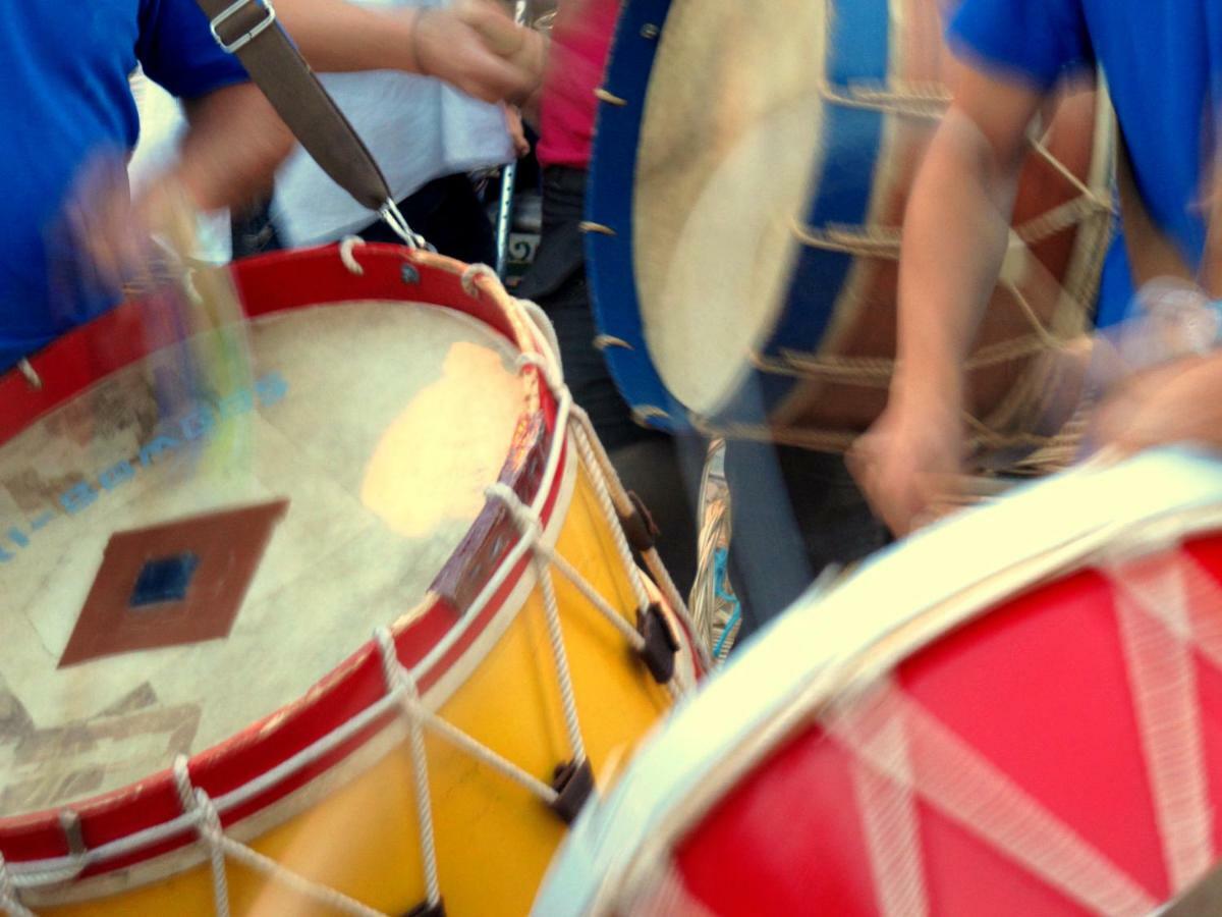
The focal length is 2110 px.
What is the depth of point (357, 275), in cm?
140.6
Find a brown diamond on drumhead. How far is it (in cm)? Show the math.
Location: (172, 583)
Endpoints: (60, 656), (287, 505)
Size in the image = √((287 − 60)² + (656 − 505)²) = 273 px
True size ≈ 17.0 cm
Distance from the camera = focal length × true size / size in the image = 2110 × 17.0 / 273 = 131.4 cm
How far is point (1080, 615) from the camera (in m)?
0.914
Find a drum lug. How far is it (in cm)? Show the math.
Location: (658, 643)
Endpoints: (650, 605), (665, 684)
Size in the image = √((665 − 650)² + (684 − 605)²) = 80 px
True size ≈ 5.0 cm
Distance from the camera = focal length × true size / size in the image = 2110 × 5.0 / 80 = 131.9 cm
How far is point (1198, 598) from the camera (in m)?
0.925
